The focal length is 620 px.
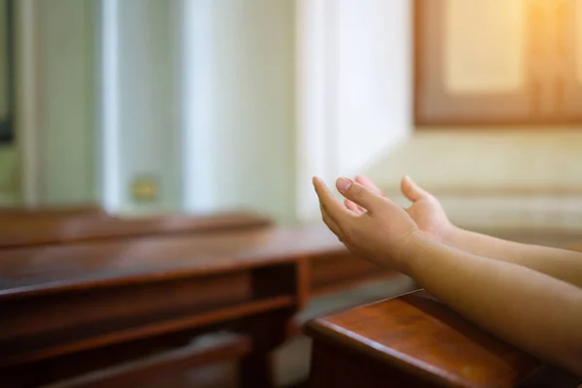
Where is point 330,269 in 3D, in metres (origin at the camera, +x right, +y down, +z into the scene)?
(0.09, 0.17, 1.42)

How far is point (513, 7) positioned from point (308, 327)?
1558 millimetres

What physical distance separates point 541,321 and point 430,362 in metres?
0.11

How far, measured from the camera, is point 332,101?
2.04m

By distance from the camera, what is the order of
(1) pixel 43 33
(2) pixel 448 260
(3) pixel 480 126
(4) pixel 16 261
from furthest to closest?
(1) pixel 43 33
(3) pixel 480 126
(4) pixel 16 261
(2) pixel 448 260

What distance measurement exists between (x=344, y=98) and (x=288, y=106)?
0.63ft

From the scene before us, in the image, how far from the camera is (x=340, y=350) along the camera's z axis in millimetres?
558

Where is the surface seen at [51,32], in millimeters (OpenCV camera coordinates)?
(-910, -614, 2355)

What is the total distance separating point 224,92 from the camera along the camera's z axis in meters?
2.17

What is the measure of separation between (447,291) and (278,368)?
4.52ft

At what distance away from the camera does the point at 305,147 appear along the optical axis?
2.06 meters

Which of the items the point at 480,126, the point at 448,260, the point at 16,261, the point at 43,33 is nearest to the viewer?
the point at 448,260

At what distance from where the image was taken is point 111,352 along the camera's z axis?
1.03 m

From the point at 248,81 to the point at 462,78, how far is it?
2.33ft

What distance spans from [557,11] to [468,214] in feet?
2.13

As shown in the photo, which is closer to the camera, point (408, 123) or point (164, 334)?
point (164, 334)

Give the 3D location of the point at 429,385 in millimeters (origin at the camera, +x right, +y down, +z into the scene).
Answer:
(108, 150, 484)

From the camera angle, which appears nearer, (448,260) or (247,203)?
(448,260)

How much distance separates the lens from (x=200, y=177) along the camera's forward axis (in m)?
2.22

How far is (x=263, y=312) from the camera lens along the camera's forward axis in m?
1.31

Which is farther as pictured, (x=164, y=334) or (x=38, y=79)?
(x=38, y=79)

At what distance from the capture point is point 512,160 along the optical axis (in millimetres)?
1932

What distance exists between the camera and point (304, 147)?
206cm
